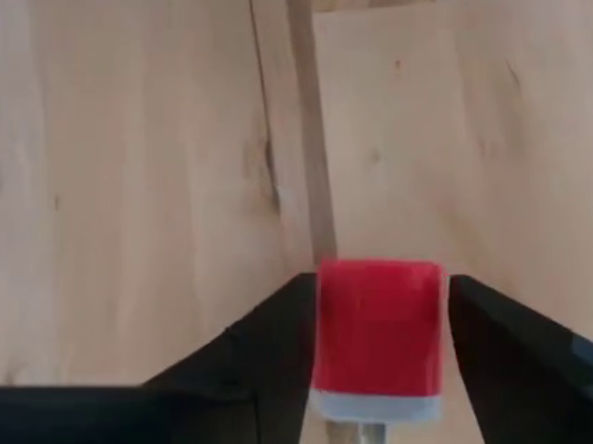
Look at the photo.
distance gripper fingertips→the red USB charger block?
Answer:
I'd put it at 1.1 cm.
